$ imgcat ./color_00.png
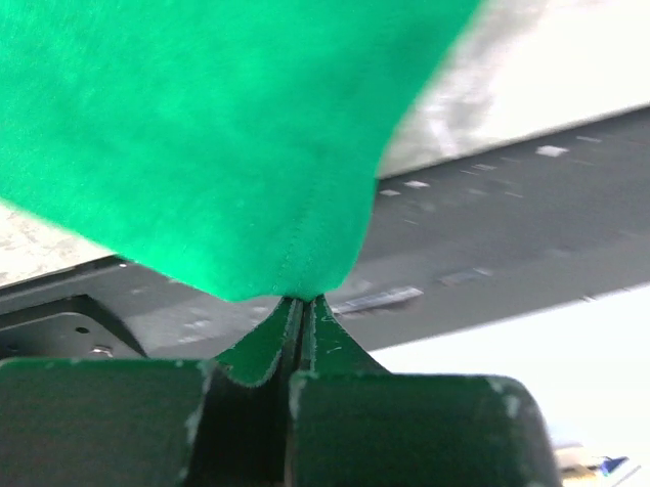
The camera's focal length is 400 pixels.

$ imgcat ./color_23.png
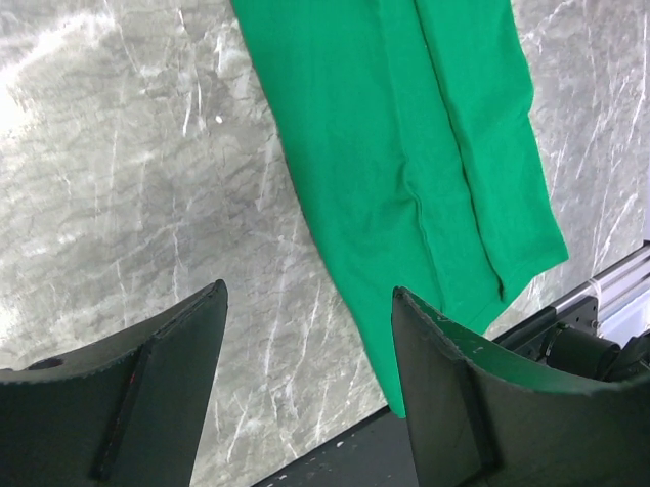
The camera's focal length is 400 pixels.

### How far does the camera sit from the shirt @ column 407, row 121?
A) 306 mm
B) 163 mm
A) 306 mm

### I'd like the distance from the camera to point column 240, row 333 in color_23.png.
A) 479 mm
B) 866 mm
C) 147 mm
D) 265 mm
D) 265 mm

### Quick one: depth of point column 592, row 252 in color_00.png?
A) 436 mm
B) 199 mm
B) 199 mm

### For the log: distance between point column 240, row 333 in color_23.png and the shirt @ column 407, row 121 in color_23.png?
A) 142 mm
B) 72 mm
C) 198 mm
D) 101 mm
C) 198 mm

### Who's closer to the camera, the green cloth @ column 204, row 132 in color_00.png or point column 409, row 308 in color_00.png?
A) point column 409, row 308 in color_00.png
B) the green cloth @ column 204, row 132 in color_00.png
B) the green cloth @ column 204, row 132 in color_00.png

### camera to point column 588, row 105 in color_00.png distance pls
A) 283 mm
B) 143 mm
B) 143 mm

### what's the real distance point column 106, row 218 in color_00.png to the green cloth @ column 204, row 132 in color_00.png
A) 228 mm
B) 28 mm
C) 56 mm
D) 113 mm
C) 56 mm

